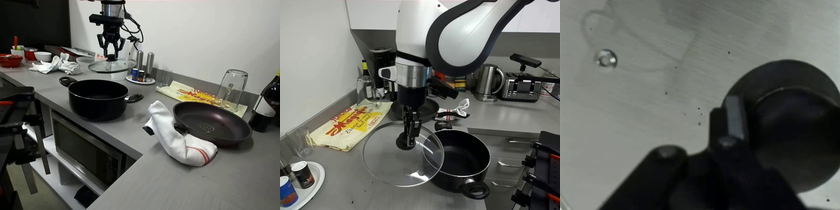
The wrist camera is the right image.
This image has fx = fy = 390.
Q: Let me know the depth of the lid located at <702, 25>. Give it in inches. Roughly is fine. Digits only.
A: 14
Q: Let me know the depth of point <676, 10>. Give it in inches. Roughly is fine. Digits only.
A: 14
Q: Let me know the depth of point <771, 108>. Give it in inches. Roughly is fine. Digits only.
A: 6
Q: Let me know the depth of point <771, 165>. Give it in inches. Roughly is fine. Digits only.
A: 6
